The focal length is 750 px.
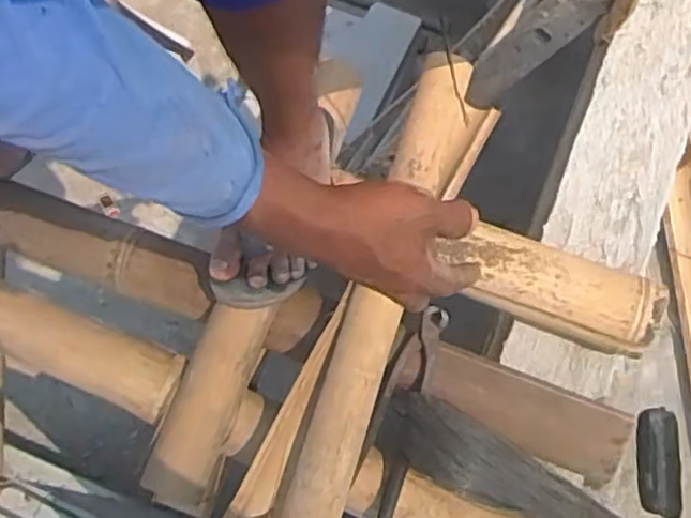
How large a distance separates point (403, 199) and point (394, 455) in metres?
0.401

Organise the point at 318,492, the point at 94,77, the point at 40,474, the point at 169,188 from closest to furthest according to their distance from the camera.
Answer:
the point at 94,77 < the point at 169,188 < the point at 318,492 < the point at 40,474

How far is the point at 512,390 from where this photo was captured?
30.66 inches

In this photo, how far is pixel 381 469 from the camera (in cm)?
75.6

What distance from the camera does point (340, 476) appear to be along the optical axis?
0.713m

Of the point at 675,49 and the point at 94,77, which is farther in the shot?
the point at 675,49

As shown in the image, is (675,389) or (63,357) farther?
(675,389)

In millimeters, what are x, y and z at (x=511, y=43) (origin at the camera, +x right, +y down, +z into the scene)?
(227, -295, 1031)

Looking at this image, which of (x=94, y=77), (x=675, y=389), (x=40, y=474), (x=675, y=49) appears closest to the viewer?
(x=94, y=77)

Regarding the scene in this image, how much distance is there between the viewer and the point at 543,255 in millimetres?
816

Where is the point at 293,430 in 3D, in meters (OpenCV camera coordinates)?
(-0.052, 0.171, 0.749)

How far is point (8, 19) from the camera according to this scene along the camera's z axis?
29.7 centimetres

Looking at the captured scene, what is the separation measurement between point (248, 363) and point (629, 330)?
1.327 ft

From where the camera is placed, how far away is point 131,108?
0.331 meters

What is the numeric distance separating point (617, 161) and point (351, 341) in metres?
0.439

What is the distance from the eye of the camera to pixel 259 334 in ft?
2.579

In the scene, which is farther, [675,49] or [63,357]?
[675,49]

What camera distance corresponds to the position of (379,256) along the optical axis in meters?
0.432

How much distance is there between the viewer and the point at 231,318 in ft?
2.569

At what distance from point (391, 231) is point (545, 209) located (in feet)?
1.814

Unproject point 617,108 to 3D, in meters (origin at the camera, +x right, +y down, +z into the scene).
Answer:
(0.349, -0.193, 0.967)

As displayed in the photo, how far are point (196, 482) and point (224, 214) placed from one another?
1.416 ft

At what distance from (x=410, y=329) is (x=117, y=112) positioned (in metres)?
0.511
